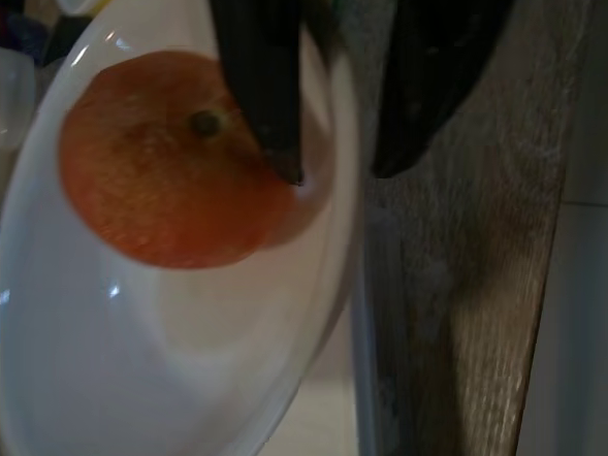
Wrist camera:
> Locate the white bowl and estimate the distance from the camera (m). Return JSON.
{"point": [174, 342], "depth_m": 0.16}
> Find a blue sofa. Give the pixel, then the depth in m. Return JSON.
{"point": null, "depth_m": null}
